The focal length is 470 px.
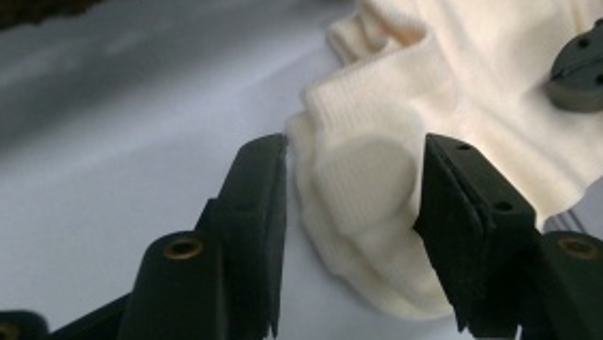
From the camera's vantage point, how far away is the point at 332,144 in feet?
0.325

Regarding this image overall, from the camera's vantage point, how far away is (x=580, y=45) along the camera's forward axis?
0.405 ft

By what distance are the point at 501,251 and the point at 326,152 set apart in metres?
0.043

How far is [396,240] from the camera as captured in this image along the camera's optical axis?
3.94 inches

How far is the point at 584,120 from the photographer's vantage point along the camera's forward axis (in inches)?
4.92

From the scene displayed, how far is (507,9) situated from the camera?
0.434ft

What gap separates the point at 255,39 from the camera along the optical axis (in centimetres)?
13.4

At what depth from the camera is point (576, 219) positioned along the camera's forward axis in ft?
0.479

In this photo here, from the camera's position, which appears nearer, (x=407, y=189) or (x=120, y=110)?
(x=407, y=189)

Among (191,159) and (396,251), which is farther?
(191,159)

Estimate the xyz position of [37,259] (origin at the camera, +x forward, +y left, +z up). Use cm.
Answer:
(10.7, 6.0, -2.0)

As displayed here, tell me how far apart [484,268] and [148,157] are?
85 mm

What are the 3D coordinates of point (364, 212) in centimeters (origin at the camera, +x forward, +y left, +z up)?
(10.0, -1.4, -0.9)

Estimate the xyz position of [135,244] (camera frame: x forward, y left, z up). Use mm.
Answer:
(113, 40, -18)

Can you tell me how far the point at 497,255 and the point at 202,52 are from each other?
0.096 metres

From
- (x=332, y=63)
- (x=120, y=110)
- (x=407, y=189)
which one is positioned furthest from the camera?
(x=332, y=63)

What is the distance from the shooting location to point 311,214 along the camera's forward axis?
107 mm

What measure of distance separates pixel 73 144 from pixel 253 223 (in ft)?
0.227

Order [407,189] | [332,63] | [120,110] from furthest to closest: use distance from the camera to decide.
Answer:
[332,63] → [120,110] → [407,189]

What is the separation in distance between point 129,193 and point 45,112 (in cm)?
2.9

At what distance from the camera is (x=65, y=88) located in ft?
0.384

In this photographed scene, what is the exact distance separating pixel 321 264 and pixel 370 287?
0.013 metres

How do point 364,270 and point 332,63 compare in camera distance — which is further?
point 332,63
